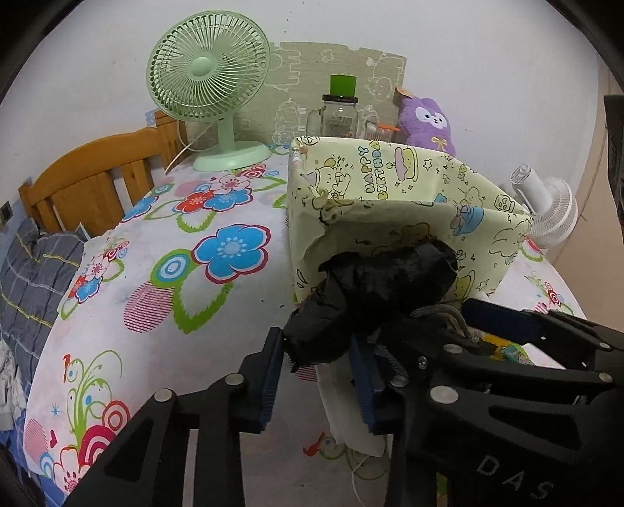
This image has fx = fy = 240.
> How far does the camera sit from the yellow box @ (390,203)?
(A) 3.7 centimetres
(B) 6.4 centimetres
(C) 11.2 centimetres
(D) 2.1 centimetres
C
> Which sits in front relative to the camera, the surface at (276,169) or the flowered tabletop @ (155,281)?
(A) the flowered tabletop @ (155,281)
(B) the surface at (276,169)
A
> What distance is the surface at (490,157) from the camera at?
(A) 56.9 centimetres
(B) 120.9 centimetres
A
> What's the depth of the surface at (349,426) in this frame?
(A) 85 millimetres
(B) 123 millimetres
B
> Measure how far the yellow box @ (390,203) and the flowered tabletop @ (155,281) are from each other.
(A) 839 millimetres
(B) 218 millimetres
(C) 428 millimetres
B
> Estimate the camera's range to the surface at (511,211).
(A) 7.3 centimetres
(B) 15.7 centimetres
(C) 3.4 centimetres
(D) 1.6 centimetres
B
